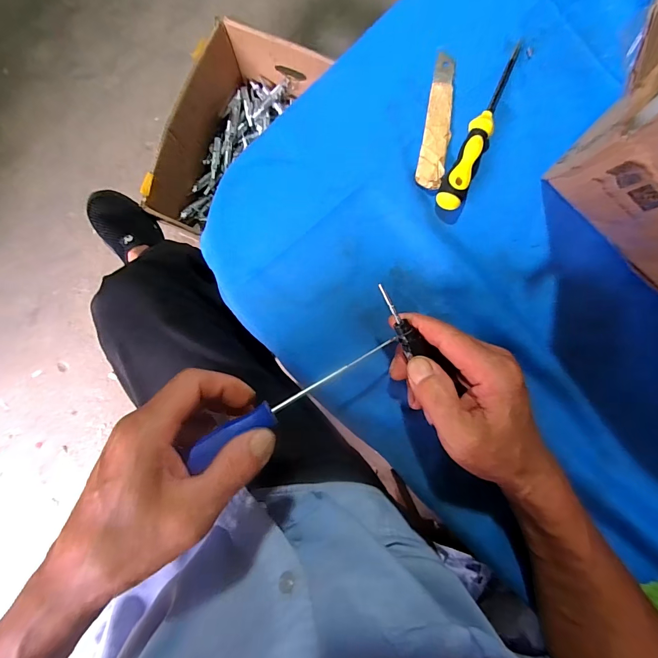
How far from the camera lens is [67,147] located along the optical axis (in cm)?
94.8

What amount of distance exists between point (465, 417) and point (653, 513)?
223mm

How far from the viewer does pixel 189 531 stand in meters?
0.196

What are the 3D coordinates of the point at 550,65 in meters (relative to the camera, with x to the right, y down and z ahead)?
(0.192, -0.227, 0.319)

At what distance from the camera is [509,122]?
321 millimetres

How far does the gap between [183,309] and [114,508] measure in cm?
18.9

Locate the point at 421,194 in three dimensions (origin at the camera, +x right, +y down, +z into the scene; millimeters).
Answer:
(79, -115, 316)

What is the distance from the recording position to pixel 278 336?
315 mm

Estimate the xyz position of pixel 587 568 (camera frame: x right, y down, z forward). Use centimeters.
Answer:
(18.1, 16.7, 25.8)

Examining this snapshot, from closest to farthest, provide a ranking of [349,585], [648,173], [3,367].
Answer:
[648,173] → [349,585] → [3,367]

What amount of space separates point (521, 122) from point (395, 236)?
149mm

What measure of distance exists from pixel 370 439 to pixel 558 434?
158 millimetres

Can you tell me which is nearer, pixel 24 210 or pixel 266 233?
pixel 266 233

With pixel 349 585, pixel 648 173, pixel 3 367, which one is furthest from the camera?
pixel 3 367

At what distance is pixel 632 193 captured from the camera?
0.250 m

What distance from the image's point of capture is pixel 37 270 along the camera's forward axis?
923 millimetres

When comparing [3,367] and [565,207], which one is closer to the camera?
[565,207]

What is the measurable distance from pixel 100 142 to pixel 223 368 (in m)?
0.956

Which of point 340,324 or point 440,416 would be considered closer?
point 440,416

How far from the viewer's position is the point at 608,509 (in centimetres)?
31.1

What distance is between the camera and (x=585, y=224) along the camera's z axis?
0.315 metres

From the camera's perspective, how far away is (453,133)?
1.041ft

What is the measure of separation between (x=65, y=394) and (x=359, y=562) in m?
0.940
